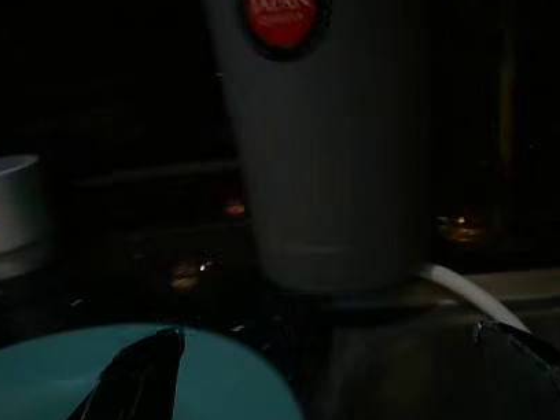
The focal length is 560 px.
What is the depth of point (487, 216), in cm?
37.0
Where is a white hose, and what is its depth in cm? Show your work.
Location: (435, 273)
Opposite edges: (424, 266), (525, 325)
Apparent size = √((525 - 424)² + (325 - 266)²) = 117 px
Real size ≈ 6.9 cm
Distance = focal length · real size / apparent size = 560 · 6.9 / 117 = 33.0 cm
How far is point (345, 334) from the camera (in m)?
0.35
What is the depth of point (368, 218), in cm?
30.9
